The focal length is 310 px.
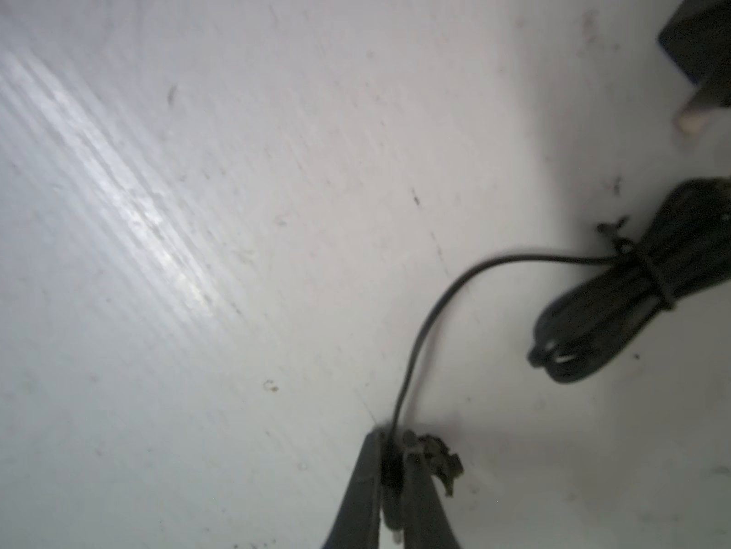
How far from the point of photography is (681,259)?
67 millimetres

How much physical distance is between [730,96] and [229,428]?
146 mm

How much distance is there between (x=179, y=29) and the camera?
2.63 inches

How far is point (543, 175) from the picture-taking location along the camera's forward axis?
0.074 m

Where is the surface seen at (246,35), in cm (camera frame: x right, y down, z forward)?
(-2.5, -4.7, 6.7)

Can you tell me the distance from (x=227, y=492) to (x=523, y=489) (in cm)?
9.8

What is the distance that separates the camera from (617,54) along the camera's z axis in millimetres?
67

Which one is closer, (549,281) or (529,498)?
(549,281)

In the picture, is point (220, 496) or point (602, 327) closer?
point (602, 327)

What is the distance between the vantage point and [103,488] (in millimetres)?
101

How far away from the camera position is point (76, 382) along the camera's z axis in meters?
0.091

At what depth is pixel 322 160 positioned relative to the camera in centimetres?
7.4

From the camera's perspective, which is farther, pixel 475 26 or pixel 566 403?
pixel 566 403

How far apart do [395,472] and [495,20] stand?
0.113 meters

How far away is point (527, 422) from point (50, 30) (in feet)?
0.490

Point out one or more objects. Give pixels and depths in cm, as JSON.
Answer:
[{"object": "small black plug", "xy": [391, 470], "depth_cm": 9.2}]

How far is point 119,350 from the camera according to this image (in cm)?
8.8

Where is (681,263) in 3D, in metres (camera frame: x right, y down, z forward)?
(0.075, -0.002, 0.067)
